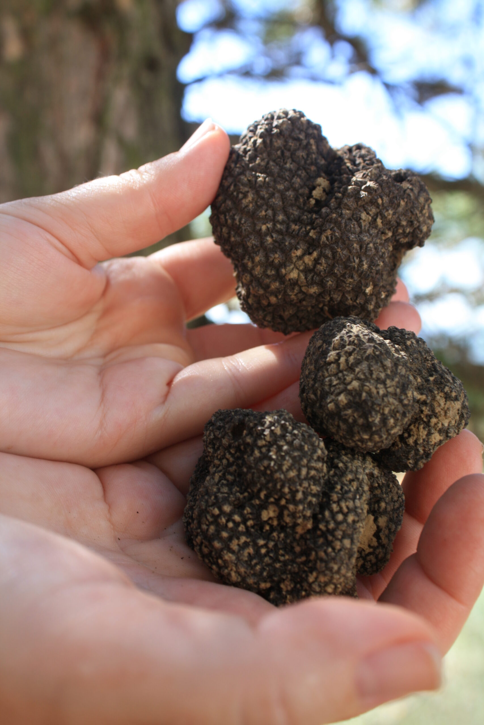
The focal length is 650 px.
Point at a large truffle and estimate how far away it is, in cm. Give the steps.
Position in the image: (313, 225)
Edges: (232, 149), (391, 294)
Size in the image = sqrt((391 - 232)^2 + (294 - 149)^2) = 215 px
Physical size: about 5.5 cm
Depth = focal length * physical size / size in the image = 650 * 5.5 / 215 = 16.6 cm
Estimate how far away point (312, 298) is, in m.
0.165
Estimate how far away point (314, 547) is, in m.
0.132
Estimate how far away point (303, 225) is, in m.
0.164
